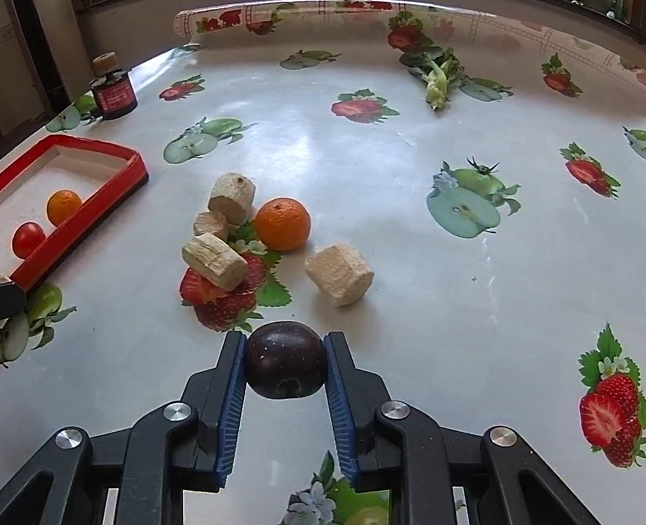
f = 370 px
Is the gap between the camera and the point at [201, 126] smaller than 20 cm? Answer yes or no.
no

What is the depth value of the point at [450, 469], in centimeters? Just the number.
6.6

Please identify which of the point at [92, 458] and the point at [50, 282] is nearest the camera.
point at [92, 458]

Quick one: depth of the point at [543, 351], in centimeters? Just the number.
18.8

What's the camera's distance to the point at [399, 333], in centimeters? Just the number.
20.3

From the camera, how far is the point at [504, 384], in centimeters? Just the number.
17.8

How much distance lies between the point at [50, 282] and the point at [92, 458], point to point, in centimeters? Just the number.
24.1

